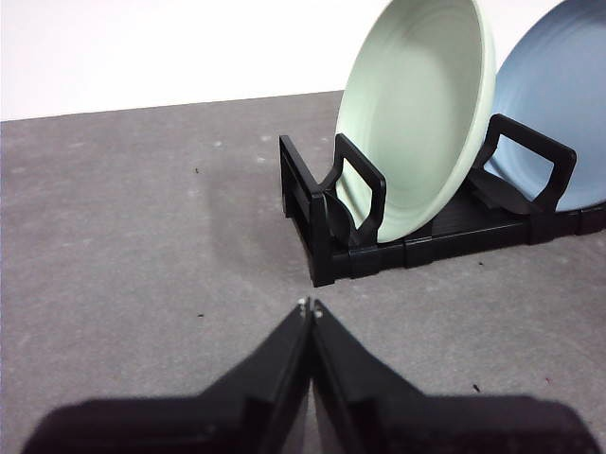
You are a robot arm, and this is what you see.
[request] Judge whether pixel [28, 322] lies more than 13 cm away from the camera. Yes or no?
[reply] yes
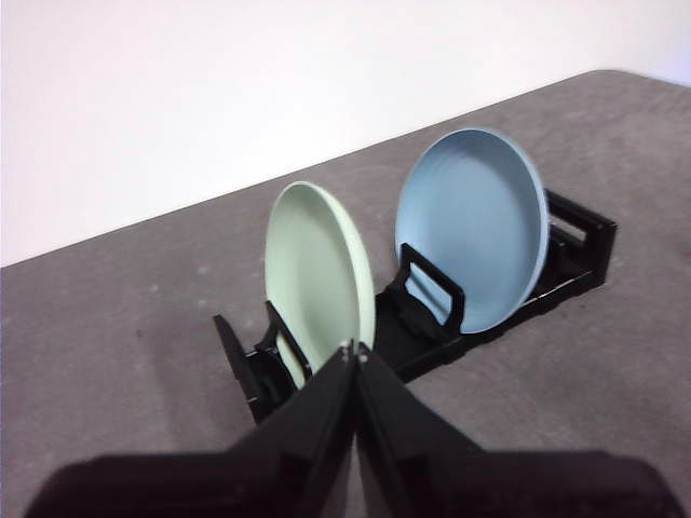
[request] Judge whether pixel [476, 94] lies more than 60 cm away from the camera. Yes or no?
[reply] yes
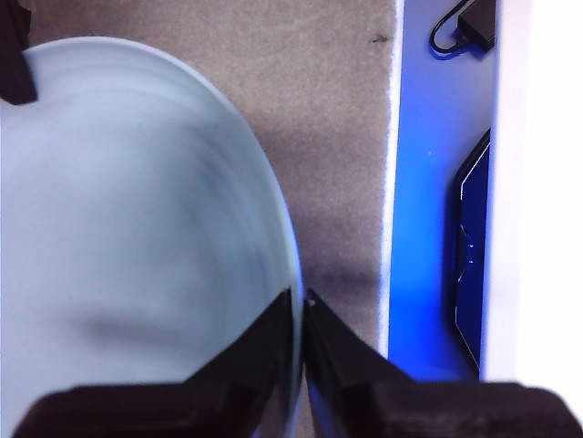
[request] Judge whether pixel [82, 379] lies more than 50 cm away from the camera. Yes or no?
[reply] no
